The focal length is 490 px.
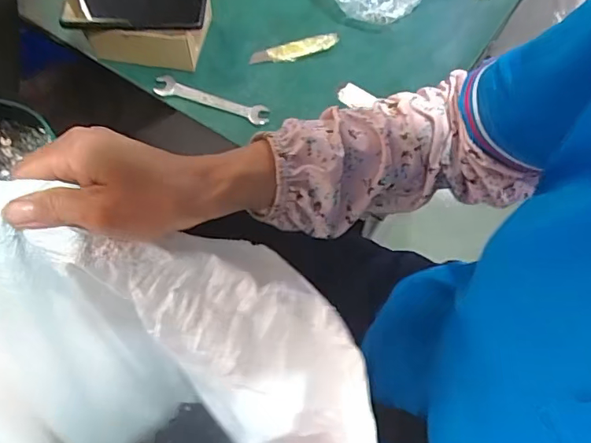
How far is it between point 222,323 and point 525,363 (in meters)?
0.187

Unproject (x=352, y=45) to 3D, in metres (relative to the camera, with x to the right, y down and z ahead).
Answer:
(0.073, -0.226, 0.630)

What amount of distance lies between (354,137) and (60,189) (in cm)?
18.8

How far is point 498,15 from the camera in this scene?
0.662m

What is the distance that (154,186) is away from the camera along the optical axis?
0.276 meters

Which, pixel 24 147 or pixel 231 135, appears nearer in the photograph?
pixel 24 147

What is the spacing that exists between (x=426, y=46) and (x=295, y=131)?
40.7 cm

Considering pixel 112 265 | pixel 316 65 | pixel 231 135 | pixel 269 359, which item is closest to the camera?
pixel 112 265

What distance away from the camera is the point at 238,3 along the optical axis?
63.5cm

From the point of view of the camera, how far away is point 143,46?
53.5 cm

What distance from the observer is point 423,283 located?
1.644 feet

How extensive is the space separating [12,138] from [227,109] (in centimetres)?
22.4

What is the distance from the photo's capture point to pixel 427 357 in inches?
16.32

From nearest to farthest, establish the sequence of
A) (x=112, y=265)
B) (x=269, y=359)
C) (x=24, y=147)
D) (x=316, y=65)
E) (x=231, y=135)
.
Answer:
(x=112, y=265) < (x=269, y=359) < (x=24, y=147) < (x=231, y=135) < (x=316, y=65)

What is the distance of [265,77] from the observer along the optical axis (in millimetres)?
588

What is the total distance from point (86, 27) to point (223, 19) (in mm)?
175

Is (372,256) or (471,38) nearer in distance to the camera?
(372,256)

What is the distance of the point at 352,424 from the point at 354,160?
0.171 m

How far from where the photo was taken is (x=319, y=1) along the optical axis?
666 mm

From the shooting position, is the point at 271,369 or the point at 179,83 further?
the point at 179,83

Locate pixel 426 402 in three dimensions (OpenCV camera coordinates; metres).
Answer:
(0.103, 0.143, 0.402)

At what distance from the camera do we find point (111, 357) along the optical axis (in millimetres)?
605

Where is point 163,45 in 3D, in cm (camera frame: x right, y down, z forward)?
(-14.6, -19.4, 53.2)
